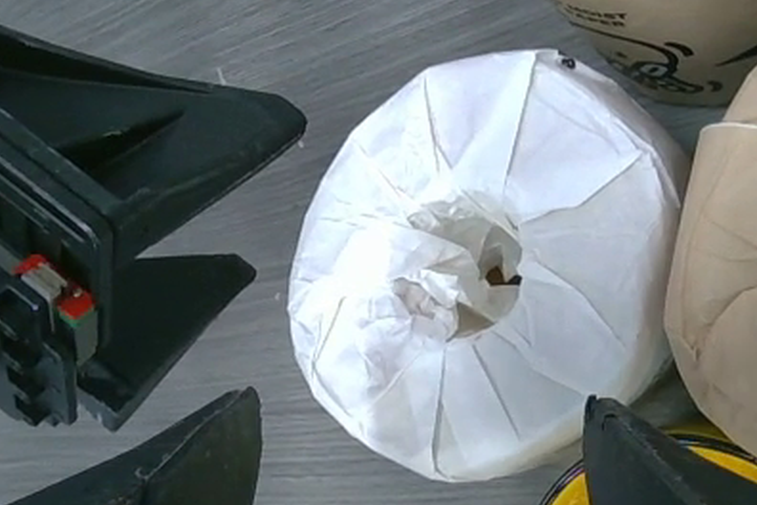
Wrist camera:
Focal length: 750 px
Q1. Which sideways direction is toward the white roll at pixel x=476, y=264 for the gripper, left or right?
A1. right

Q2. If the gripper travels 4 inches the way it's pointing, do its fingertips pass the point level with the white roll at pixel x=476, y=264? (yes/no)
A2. yes

